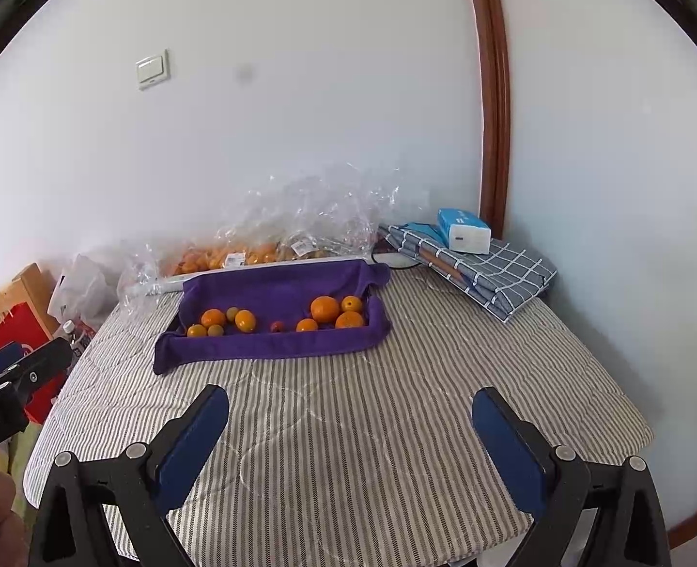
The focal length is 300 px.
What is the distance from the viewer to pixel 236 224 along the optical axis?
66.9 centimetres

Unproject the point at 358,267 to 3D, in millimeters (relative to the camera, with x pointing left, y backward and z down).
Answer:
(-18, -544, -29)

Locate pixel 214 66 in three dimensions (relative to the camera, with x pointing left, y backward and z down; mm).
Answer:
(302, -494, -500)

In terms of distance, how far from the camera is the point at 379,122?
24.25 inches

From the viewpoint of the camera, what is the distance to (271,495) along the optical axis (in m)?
0.226

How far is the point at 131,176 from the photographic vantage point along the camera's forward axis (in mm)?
583

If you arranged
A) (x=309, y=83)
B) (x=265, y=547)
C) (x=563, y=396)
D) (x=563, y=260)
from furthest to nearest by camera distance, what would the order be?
(x=309, y=83) > (x=563, y=260) > (x=563, y=396) > (x=265, y=547)

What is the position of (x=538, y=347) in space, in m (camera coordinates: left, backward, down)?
(-0.281, -0.368, 0.090)

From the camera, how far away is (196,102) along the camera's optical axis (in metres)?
0.532

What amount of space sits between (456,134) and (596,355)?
58.7 cm

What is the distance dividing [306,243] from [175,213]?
0.362 meters

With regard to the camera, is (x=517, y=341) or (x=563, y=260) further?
(x=563, y=260)

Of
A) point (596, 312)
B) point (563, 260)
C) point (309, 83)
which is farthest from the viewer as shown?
point (309, 83)

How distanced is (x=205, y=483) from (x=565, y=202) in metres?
0.725

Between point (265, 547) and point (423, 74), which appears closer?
point (265, 547)

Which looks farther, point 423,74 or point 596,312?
point 423,74

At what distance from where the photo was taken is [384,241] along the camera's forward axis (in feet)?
2.059

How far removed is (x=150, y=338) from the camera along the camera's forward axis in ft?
1.476

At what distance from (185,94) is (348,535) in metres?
0.829

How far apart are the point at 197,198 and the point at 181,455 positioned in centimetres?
71.1

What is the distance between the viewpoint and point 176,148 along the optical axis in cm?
57.7

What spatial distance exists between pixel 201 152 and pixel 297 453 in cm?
65.4

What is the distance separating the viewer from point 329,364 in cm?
38.1
